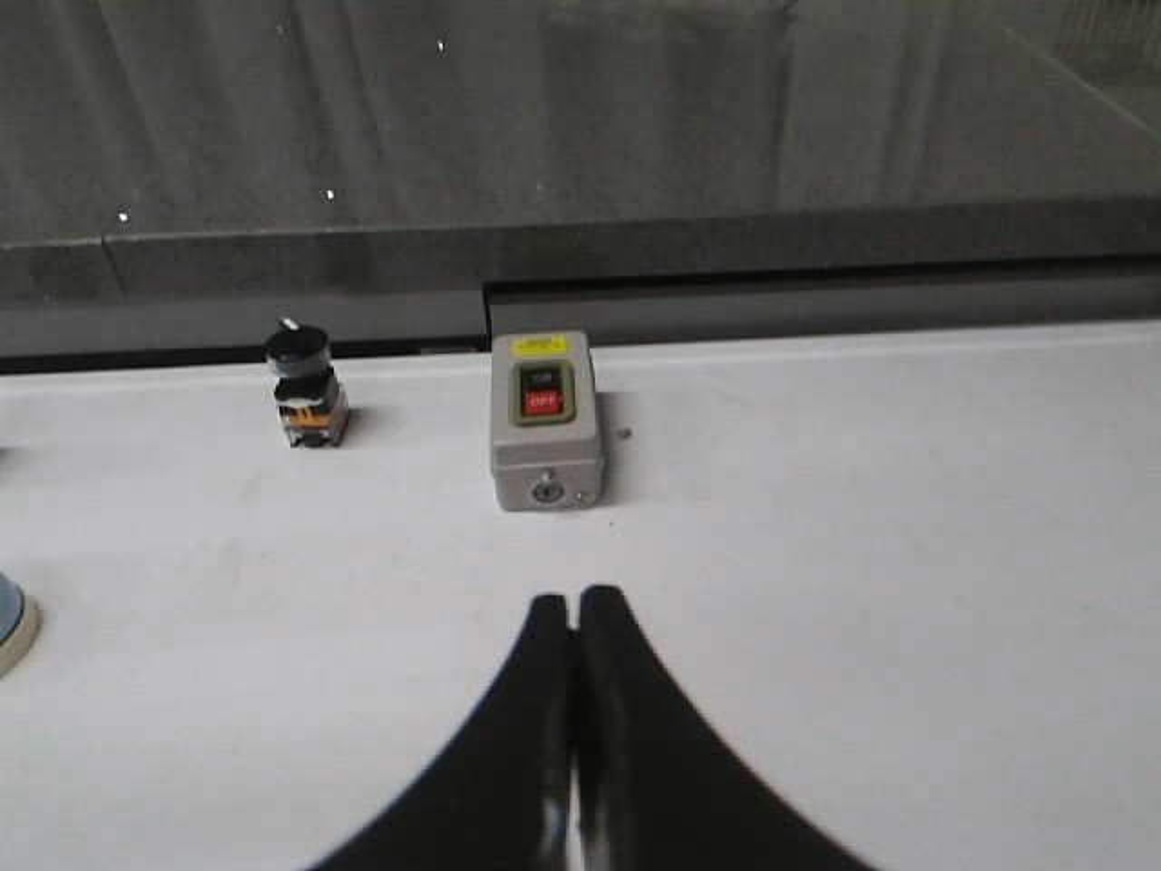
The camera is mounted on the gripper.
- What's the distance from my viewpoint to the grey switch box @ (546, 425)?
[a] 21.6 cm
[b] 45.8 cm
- b
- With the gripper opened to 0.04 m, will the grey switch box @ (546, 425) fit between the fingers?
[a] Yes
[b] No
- b
